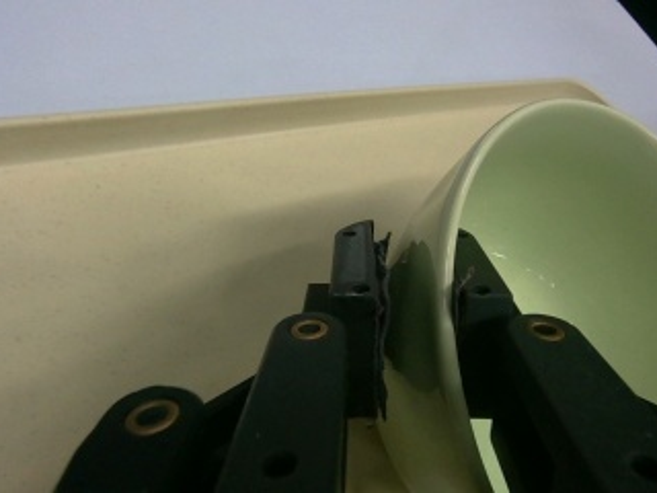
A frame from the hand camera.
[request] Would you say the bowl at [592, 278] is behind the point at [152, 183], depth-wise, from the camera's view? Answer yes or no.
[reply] Yes
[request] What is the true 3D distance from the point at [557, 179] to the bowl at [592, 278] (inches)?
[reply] 1.8 inches
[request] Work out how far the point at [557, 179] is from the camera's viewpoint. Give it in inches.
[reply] 6.5 inches
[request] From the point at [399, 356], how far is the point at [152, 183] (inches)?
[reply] 3.9 inches
